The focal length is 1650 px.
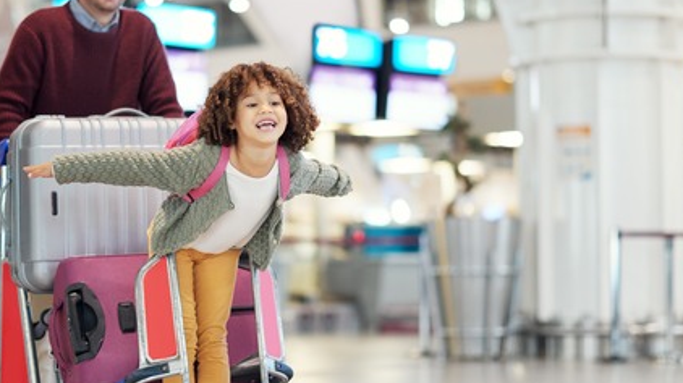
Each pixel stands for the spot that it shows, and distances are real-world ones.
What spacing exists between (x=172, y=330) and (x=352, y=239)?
1974cm

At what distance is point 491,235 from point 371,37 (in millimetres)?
6610

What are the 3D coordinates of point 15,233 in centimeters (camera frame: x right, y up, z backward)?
(-90, -12, -452)

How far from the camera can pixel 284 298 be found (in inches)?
920

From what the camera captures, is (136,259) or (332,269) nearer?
(136,259)

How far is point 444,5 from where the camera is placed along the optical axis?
3616cm

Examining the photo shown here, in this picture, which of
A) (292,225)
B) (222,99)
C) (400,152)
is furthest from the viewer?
(400,152)

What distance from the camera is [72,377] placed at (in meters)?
4.25

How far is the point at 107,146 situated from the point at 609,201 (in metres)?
9.11

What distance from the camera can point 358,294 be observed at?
23.0m

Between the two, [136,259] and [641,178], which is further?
[641,178]

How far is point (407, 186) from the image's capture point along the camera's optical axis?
3537 cm

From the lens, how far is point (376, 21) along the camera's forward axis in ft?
100.0

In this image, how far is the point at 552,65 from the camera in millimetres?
13334

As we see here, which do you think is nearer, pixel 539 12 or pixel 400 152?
pixel 539 12

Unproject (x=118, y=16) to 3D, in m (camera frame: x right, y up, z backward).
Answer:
(-0.69, 0.54, -5.09)

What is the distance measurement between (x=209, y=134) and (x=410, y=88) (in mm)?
16430

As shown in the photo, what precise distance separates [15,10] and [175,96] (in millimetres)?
25175

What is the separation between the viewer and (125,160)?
4057 millimetres

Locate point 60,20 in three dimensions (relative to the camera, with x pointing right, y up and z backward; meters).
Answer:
(-0.86, 0.52, -5.01)

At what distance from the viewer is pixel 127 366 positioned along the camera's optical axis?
13.6 feet

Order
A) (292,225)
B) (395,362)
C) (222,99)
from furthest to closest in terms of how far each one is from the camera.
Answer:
(292,225) → (395,362) → (222,99)

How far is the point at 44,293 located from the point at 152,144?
1.68 ft
